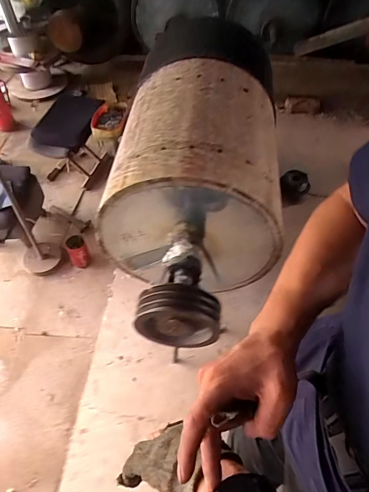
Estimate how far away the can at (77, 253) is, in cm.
160.9
